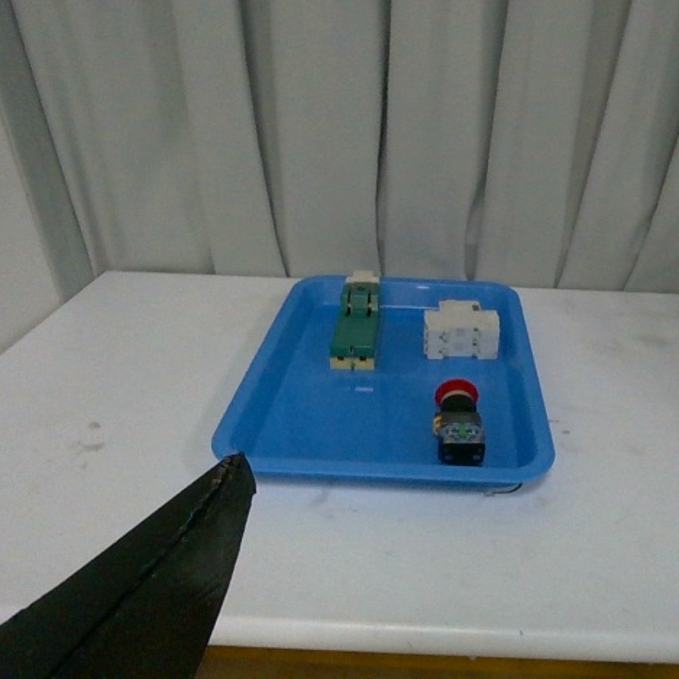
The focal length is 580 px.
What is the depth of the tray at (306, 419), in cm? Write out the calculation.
True size ≈ 26.2 cm
Edges: (247, 371), (539, 388)
Size in the image = sqrt((539 - 247)^2 + (388 - 371)^2) = 292 px
Depth = focal length * true size / size in the image = 580 * 26.2 / 292 = 52.0 cm
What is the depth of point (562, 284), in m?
0.742
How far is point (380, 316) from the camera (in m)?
0.619
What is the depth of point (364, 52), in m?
0.582
